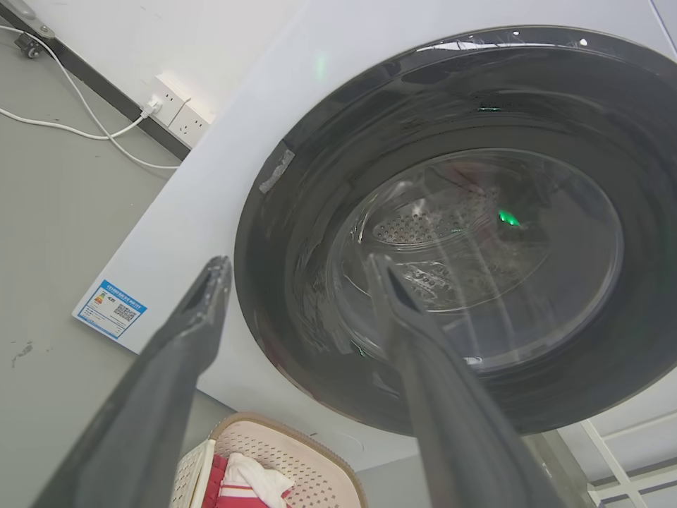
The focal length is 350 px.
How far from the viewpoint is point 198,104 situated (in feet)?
3.052

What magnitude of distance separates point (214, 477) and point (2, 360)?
1.126 ft

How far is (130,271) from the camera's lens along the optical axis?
434 millimetres

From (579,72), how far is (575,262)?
222mm

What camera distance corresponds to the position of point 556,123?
11.25 inches

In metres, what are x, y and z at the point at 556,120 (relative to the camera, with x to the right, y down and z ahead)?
(0.174, -0.107, 0.284)

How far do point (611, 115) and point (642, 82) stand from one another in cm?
2.7

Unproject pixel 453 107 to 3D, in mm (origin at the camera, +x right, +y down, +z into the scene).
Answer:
(91, -117, 279)

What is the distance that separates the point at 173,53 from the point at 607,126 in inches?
37.97

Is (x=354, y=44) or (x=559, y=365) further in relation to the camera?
(x=559, y=365)

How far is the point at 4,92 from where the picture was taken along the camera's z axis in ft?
2.264

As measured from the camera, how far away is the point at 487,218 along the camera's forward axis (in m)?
0.406

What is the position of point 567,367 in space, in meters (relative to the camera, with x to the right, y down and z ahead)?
(0.271, 0.134, 0.434)

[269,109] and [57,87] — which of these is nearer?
[269,109]

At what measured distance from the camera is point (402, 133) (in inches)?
11.56

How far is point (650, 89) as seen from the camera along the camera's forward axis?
0.855ft

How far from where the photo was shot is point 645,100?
265mm

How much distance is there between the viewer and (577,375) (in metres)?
0.433

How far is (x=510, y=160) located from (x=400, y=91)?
134mm

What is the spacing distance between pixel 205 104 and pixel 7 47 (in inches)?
20.26

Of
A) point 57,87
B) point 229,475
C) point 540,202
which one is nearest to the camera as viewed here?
point 540,202

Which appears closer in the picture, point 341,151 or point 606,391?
point 341,151

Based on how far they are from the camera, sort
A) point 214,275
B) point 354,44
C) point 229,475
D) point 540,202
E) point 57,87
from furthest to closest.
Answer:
1. point 57,87
2. point 229,475
3. point 540,202
4. point 354,44
5. point 214,275
